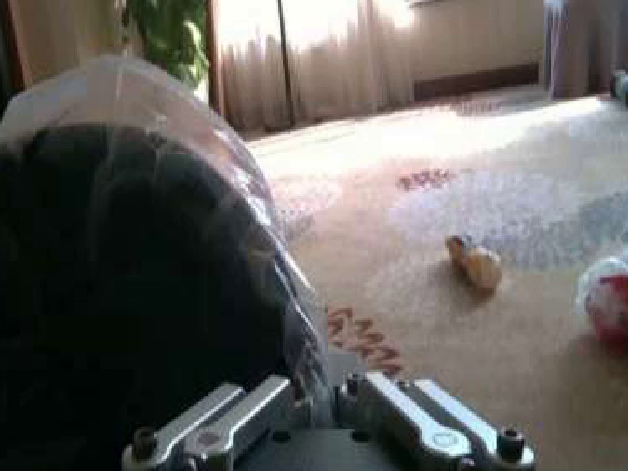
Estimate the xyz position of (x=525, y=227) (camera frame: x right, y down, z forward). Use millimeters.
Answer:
(554, -19, 1484)

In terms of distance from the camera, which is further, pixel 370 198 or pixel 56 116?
pixel 370 198

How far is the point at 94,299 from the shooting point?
0.634 feet

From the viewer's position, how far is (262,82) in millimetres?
3683

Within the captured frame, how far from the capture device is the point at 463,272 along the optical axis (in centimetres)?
131.6

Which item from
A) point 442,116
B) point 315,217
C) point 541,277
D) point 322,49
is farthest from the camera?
point 322,49

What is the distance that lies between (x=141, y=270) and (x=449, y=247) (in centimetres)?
122.3

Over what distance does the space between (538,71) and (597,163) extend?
1576mm

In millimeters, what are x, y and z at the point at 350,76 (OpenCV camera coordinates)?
(227, -771, 3494)

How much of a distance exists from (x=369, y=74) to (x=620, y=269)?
263.7 centimetres

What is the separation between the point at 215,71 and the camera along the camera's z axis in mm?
3662

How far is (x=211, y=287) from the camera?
0.198 m

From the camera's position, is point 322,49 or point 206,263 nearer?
point 206,263

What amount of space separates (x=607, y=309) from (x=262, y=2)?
3.040 m

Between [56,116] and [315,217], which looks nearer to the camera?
[56,116]

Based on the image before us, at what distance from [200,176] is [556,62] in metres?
2.911

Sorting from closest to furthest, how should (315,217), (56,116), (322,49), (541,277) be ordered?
1. (56,116)
2. (541,277)
3. (315,217)
4. (322,49)

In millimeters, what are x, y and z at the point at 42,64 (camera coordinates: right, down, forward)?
(-1589, -747, 3036)

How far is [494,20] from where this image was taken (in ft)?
10.751

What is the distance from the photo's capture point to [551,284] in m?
1.194

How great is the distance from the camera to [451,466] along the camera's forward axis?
0.446 ft

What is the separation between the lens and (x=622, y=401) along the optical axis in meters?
0.865

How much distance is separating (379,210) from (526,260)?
57.0 centimetres
